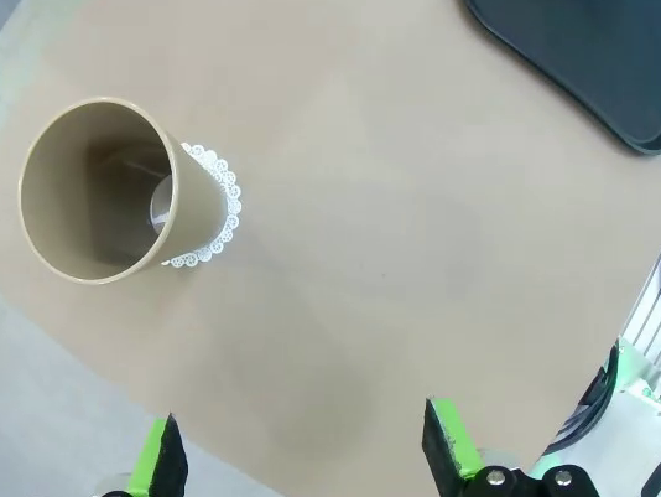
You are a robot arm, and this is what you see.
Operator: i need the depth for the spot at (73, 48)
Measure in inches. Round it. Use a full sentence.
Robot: Relative to the camera, the spot at (73, 48) sits at a depth of 13 inches.
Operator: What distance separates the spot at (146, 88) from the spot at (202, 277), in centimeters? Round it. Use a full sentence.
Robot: The vector from the spot at (146, 88) to the spot at (202, 277) has a length of 16 centimeters.
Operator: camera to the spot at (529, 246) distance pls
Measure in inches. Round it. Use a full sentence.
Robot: The camera is separated from the spot at (529, 246) by 14 inches.
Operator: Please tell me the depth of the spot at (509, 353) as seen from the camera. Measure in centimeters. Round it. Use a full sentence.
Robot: From where the picture was taken, the spot at (509, 353) is about 35 centimeters away.
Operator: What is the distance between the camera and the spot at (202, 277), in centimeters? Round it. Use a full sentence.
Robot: Relative to the camera, the spot at (202, 277) sits at a depth of 34 centimeters.
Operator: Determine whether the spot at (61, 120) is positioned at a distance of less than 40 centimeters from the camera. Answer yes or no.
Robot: Yes
